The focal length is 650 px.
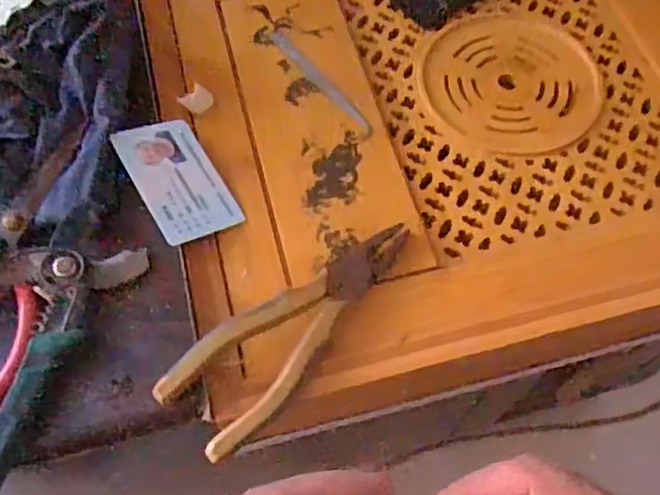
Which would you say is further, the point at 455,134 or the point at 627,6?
the point at 627,6

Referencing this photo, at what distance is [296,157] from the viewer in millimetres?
435

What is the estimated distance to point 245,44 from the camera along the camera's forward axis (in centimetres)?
48.3

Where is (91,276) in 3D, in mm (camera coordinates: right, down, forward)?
(-136, 17, 368)

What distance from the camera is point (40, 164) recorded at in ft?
1.30

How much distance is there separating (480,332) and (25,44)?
1.110ft

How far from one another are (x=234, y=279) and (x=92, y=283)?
8.2 cm

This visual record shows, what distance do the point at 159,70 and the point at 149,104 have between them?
5.1 centimetres

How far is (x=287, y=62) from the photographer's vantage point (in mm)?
473

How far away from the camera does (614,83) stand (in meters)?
0.47

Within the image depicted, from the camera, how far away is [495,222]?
16.43 inches

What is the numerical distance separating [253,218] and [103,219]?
0.09 meters

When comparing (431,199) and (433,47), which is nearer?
(431,199)

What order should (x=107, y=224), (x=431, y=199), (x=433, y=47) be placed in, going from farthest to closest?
(x=433, y=47)
(x=431, y=199)
(x=107, y=224)

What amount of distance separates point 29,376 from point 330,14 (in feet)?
1.09

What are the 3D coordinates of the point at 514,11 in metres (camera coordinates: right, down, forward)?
(0.144, -0.183, 0.502)

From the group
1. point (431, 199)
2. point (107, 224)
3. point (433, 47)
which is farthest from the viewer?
point (433, 47)

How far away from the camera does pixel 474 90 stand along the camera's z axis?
46.9 cm

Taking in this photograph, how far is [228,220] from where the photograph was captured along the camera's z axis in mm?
408

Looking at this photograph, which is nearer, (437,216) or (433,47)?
(437,216)

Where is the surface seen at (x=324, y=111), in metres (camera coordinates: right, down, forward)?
(-0.004, -0.095, 0.452)

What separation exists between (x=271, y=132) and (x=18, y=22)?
0.570ft

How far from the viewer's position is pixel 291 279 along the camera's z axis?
0.39 metres
